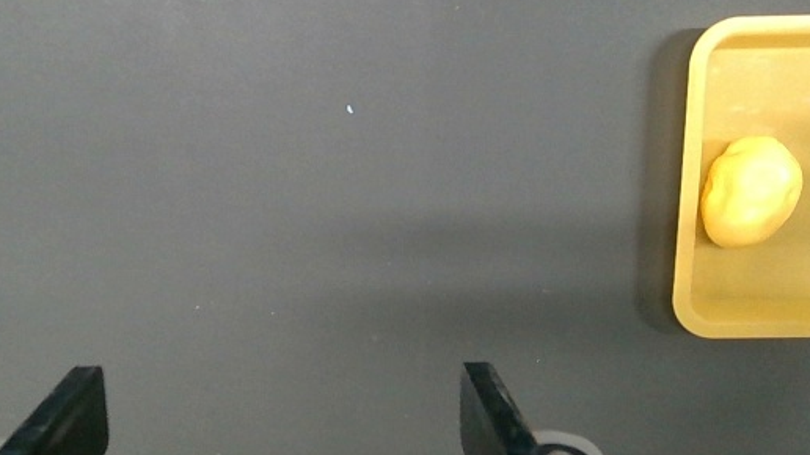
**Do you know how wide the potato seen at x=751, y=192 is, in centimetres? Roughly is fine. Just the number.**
9

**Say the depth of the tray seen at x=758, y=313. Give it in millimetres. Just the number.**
519

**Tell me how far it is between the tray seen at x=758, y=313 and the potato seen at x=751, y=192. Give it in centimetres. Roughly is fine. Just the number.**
13

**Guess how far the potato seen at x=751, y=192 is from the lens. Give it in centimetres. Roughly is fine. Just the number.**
46

